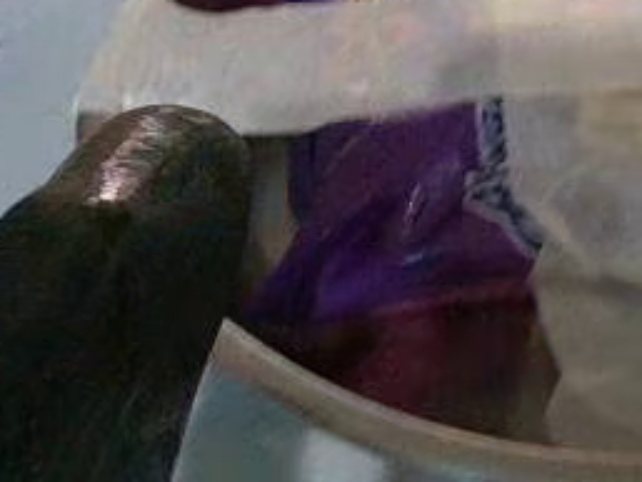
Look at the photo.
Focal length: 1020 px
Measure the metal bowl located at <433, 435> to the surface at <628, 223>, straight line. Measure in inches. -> Approximately 1.8in.
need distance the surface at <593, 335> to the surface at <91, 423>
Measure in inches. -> About 3.5in.
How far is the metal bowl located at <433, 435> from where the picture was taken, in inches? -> Somewhere near 4.7in.
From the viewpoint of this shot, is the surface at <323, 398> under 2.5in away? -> No.
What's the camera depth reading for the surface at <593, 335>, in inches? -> Depth: 5.6in.
